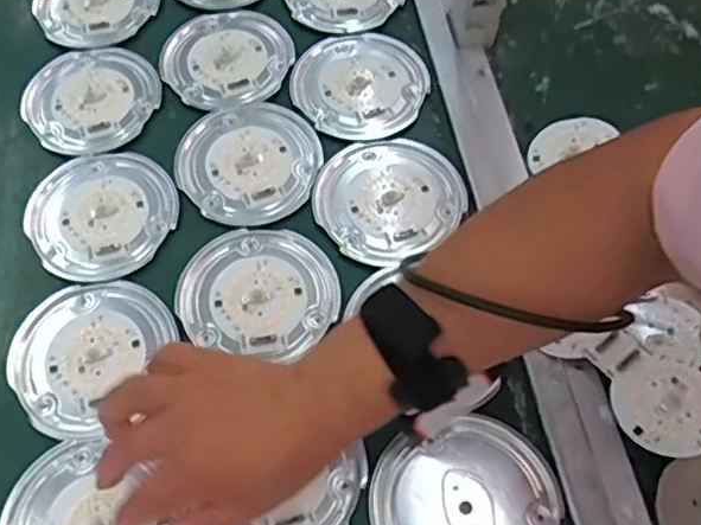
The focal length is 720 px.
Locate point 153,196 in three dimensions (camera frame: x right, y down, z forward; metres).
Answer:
(-0.142, -0.048, 0.509)

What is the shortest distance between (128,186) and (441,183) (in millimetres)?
227

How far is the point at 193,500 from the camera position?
35.7 centimetres

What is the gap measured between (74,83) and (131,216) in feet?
0.429

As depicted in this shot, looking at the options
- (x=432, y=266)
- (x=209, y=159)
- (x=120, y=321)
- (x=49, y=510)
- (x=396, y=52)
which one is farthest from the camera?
(x=396, y=52)

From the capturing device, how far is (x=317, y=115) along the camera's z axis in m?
0.547

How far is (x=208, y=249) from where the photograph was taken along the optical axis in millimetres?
492

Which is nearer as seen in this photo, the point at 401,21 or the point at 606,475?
the point at 606,475

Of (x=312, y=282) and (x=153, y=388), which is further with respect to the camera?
(x=312, y=282)

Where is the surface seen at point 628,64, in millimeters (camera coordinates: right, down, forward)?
(216, -155, 572)

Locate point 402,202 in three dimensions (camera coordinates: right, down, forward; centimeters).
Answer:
(3.7, -4.3, 51.0)

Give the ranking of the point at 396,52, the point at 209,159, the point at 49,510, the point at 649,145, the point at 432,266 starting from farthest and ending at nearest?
the point at 396,52 > the point at 209,159 > the point at 49,510 > the point at 432,266 > the point at 649,145

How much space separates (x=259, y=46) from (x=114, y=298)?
241mm

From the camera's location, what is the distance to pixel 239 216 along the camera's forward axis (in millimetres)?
506

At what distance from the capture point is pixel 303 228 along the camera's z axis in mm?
503

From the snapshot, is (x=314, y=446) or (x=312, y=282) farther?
(x=312, y=282)

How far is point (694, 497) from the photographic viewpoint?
41.1 centimetres

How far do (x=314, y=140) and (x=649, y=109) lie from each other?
0.253 meters

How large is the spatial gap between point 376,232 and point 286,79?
15.3cm

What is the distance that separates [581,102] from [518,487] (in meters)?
0.297

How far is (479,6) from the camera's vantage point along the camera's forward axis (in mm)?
547

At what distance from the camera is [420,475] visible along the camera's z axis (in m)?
0.423

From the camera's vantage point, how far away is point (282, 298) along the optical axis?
1.556 feet
